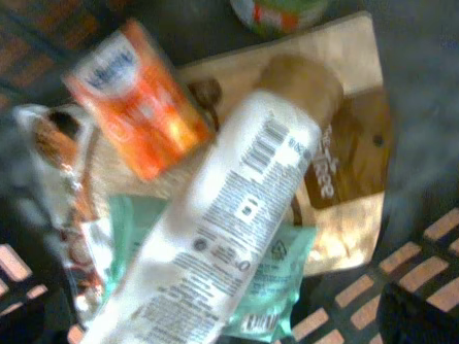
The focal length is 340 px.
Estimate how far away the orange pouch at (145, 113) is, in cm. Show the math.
True size ≈ 7.7 cm
Edge pixels: (97, 47), (179, 160)
Apparent size = √((179 - 97)² + (160 - 47)²) = 140 px
Depth = focal length × true size / apparent size = 340 × 7.7 / 140 = 18.7 cm
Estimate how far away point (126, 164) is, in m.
0.215
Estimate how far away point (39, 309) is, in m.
0.080
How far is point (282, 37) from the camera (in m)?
0.210
